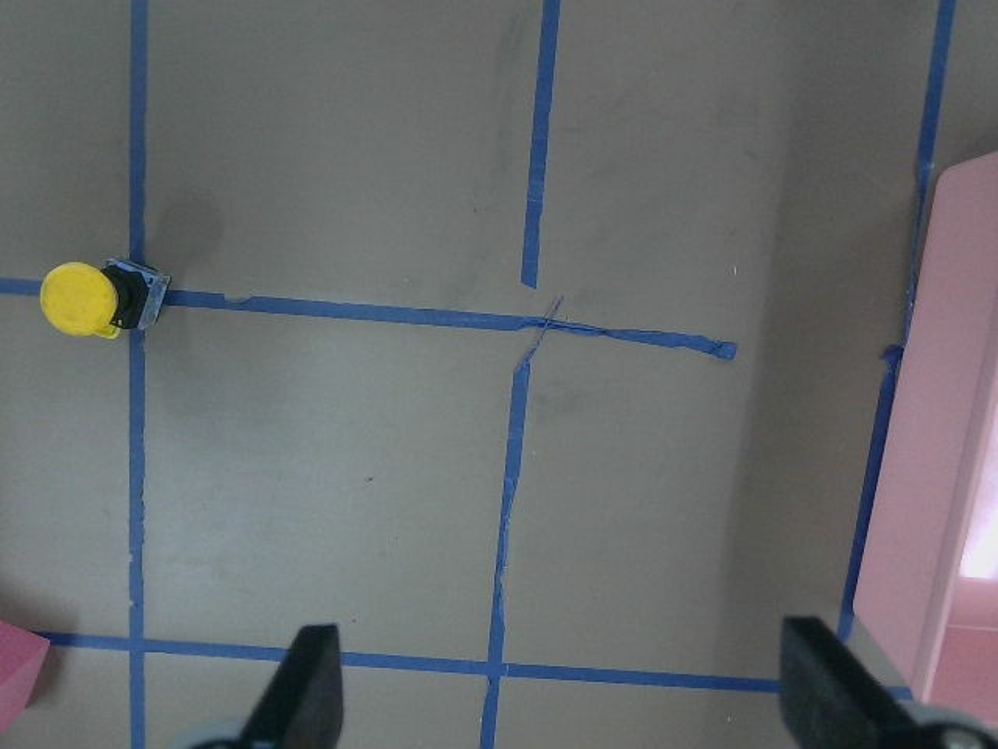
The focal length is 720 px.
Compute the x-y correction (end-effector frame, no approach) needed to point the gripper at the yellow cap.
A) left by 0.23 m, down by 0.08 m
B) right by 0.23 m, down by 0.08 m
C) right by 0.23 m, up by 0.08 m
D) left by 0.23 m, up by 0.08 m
D) left by 0.23 m, up by 0.08 m
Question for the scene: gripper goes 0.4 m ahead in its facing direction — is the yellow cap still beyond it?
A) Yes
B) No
B) No
